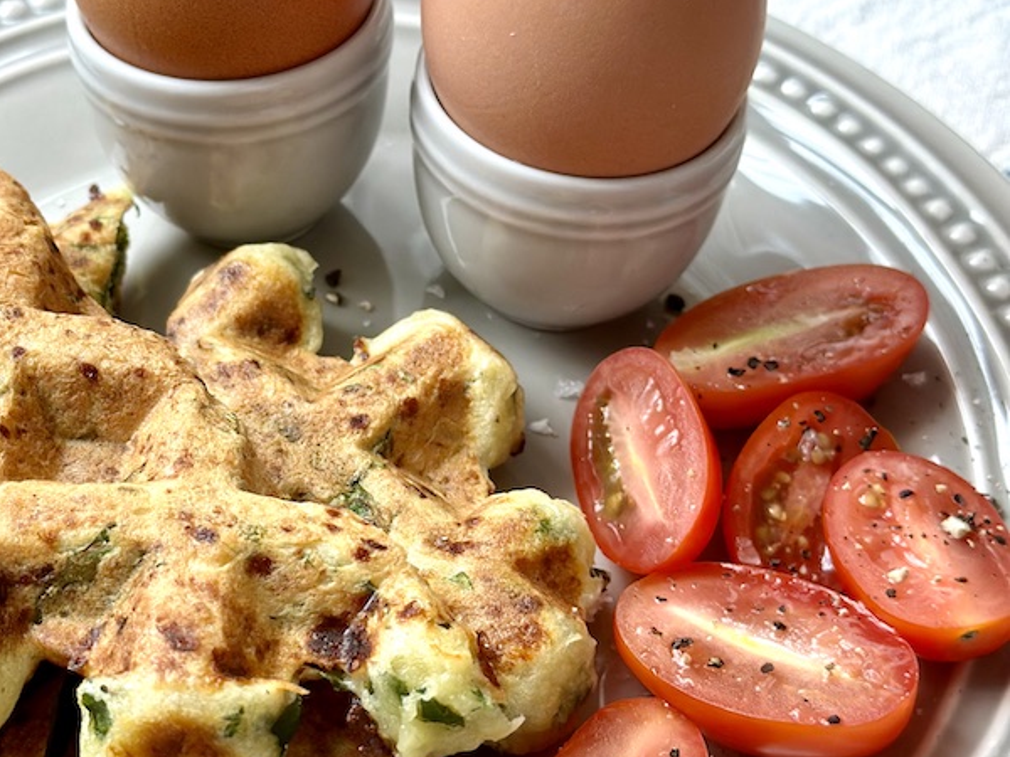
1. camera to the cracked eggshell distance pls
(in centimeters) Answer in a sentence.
I'd estimate 32.1 cm.
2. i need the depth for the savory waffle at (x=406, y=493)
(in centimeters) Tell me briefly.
Approximately 31.3 cm.
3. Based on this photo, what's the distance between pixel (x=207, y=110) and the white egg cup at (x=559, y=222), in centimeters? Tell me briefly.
roughly 5.1 cm
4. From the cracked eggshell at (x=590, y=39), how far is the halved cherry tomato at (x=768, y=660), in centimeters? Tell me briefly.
About 8.2 cm apart.
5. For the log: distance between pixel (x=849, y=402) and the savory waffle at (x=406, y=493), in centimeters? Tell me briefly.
6.7 cm
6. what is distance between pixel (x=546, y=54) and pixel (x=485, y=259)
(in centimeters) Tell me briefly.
3.8 cm or so.
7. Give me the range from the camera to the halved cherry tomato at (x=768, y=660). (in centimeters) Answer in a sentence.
It's about 31.1 cm away.
